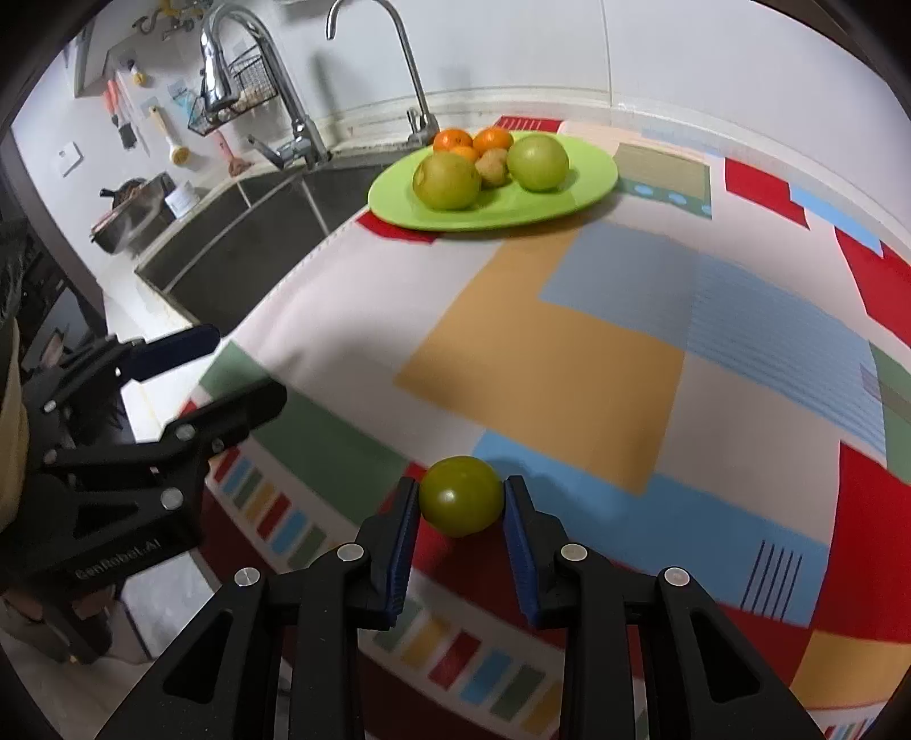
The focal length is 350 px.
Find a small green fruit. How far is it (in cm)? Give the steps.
Pixel: (460, 496)
Edges: (449, 457), (473, 534)
Span in pixels = √((473 − 449)² + (534 − 457)²) = 81 px
True span ≈ 2.8 cm
Depth = focal length × true span ÷ span in pixels = 350 × 2.8 ÷ 81 = 12.1 cm
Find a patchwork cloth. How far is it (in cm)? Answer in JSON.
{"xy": [547, 353], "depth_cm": 16.7}
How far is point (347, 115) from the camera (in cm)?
48.7
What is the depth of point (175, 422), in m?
0.090
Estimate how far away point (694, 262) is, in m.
0.183
